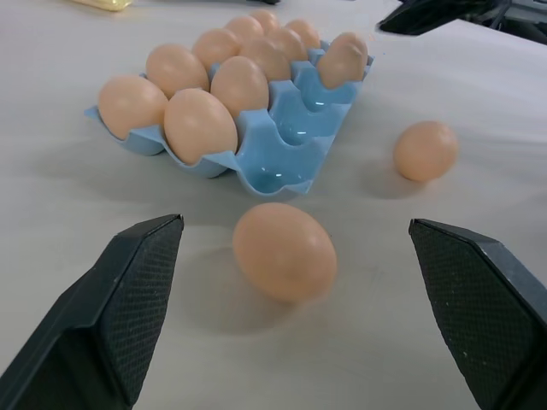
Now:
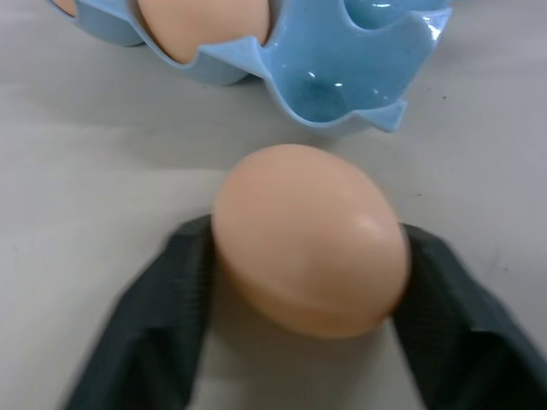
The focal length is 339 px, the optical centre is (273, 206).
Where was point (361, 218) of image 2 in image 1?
[311, 235]
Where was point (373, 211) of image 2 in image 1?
[318, 233]
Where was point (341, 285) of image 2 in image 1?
[304, 267]
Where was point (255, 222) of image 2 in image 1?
[257, 239]
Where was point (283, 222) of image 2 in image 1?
[272, 238]
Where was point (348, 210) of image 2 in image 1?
[304, 231]
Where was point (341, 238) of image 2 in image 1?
[302, 244]
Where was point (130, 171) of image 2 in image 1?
hidden
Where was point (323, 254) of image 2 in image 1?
[293, 251]
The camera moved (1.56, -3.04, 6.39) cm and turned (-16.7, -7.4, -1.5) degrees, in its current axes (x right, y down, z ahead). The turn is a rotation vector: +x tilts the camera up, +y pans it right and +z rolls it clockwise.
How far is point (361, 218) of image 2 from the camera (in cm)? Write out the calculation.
Match in image 1: (311, 235)
Lens distortion: small
Without the rotation = (311, 235) rotated by (16.7, 7.4, 1.5) degrees = (358, 136)
Disparity in y = 136 - 218 = -82 px
Pixels from centre = 136 - 206 = -70 px
Depth = (focal length * move down - pixels from centre * move ahead) / disparity = (339 * (-3.04) - (-70) * 6.39) / (-82) = (-1030.56 - (-447.3)) / (-82) = -583.26 / (-82) = 7.1 cm
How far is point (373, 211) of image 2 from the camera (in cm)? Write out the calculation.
Match in image 1: (318, 233)
Lens distortion: small
Without the rotation = (318, 233) rotated by (16.7, 7.4, 1.5) degrees = (366, 134)
Disparity in y = 134 - 211 = -77 px
Pixels from centre = 134 - 206 = -72 px
Depth = (focal length * move down - pixels from centre * move ahead) / disparity = (339 * (-3.04) - (-72) * 6.39) / (-77) = (-1030.56 - (-460.08)) / (-77) = -570.48 / (-77) = 7.4 cm
